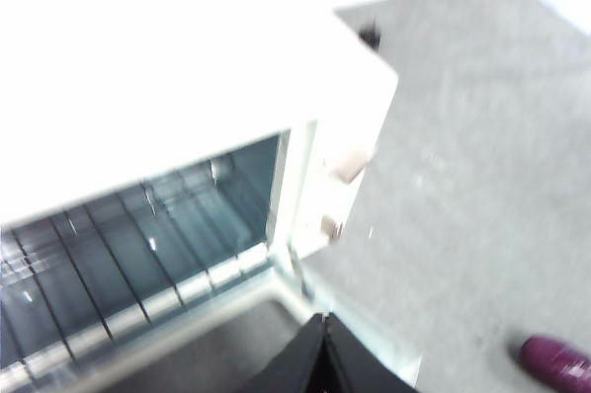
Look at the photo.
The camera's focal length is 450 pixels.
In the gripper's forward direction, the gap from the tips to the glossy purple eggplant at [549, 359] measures 238 millimetres.
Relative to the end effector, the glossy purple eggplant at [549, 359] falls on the right.
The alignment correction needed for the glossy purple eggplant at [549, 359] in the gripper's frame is 202 millimetres right and 175 millimetres down.
